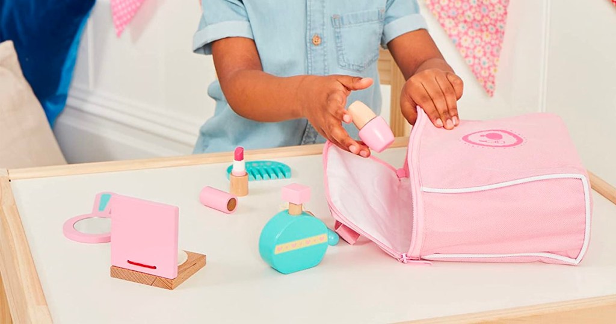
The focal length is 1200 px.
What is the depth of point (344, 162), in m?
1.344
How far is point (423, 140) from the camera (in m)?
1.307
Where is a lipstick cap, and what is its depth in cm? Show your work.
Pixel: (218, 200)
Endpoints: (200, 194), (236, 206)
Size in pixels = sqrt((236 - 200)**2 + (206 - 194)**2) = 38 px
Physical size ~ 4.4 cm
Depth = focal length * physical size / size in pixels = 1200 * 4.4 / 38 = 138.9 cm
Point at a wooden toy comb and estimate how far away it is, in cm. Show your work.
Pixel: (264, 170)
Endpoints: (227, 170), (290, 171)
Size in pixels = sqrt((290 - 227)**2 + (171 - 170)**2) = 63 px
Physical size ~ 7.8 cm
Depth = focal length * physical size / size in pixels = 1200 * 7.8 / 63 = 148.6 cm
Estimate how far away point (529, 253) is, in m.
1.224
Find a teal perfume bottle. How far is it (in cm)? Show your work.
Pixel: (295, 235)
Endpoints: (289, 273), (302, 185)
Size in pixels = sqrt((302 - 289)**2 + (273 - 185)**2) = 89 px
Physical size ~ 8.8 cm
Depth = focal length * physical size / size in pixels = 1200 * 8.8 / 89 = 118.7 cm
